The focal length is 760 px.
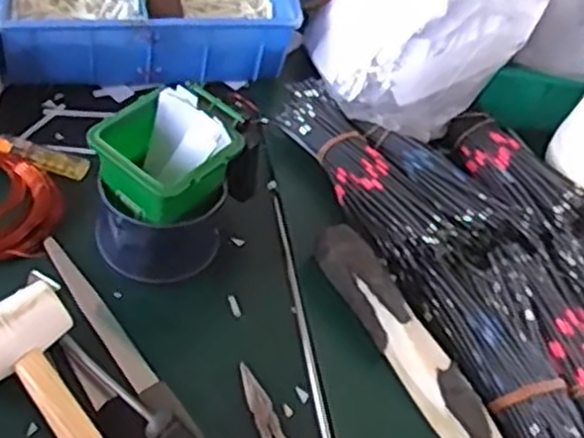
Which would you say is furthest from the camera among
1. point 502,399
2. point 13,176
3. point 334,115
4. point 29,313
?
point 334,115

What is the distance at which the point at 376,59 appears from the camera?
26.94 inches

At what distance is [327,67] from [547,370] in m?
0.333

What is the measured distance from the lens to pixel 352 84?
0.699m

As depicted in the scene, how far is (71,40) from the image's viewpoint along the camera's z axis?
682 millimetres

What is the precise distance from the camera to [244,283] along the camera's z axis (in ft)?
2.016

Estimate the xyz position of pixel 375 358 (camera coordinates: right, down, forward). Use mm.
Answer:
(61, 105, 593)

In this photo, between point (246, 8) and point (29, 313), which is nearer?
point (29, 313)

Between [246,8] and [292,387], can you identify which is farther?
[246,8]

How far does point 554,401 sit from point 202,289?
0.263 metres

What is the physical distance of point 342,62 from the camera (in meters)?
0.717

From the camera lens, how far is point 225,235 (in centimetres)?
64.2

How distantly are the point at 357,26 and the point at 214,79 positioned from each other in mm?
156

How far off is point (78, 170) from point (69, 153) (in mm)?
29

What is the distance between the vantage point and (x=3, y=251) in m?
0.593

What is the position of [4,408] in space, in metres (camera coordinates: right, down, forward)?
(-0.198, 0.131, 0.512)

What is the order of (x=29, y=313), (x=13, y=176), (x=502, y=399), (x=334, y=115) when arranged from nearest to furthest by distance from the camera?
(x=29, y=313) → (x=502, y=399) → (x=13, y=176) → (x=334, y=115)

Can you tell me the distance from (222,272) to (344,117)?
0.198m

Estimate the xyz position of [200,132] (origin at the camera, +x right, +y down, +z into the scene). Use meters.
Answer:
(-0.068, -0.065, 0.561)

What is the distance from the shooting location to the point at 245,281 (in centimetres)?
61.6

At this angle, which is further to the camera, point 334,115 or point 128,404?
point 334,115

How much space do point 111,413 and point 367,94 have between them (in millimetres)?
361

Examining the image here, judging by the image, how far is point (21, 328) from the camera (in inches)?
19.71
